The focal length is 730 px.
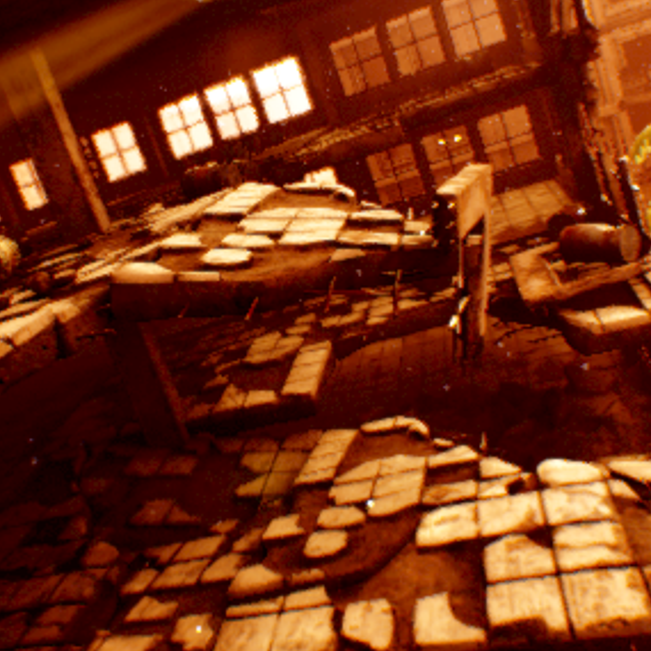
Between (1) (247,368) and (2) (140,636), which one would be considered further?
(1) (247,368)

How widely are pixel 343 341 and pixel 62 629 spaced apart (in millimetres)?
6648

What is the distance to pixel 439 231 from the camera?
19.2ft

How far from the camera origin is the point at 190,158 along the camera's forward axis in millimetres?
18477

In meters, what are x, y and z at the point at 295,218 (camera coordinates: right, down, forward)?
(-0.34, -1.14, 7.55)

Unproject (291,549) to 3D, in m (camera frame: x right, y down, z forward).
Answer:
(-0.38, 2.17, 7.43)

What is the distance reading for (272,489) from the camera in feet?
31.2

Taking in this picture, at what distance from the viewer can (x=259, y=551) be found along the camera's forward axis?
7.67m

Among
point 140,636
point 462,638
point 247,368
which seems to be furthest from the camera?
point 247,368

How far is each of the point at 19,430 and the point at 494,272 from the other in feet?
29.5

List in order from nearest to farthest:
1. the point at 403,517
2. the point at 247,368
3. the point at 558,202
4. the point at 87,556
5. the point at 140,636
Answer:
1. the point at 140,636
2. the point at 403,517
3. the point at 87,556
4. the point at 247,368
5. the point at 558,202

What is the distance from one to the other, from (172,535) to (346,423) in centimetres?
772

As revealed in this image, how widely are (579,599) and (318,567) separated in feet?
7.40

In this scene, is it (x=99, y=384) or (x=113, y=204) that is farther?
(x=113, y=204)

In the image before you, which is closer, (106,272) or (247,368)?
(106,272)

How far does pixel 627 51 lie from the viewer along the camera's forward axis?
38273mm

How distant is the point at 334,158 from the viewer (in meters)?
11.8

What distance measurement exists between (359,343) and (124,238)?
5.09 m

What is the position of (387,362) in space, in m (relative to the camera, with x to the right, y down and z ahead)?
(1.46, 0.84, 18.90)

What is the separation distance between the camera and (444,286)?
13.1 m

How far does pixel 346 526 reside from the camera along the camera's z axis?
746 centimetres

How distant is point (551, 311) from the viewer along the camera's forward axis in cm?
1060

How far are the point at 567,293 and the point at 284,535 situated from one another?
16.8 feet
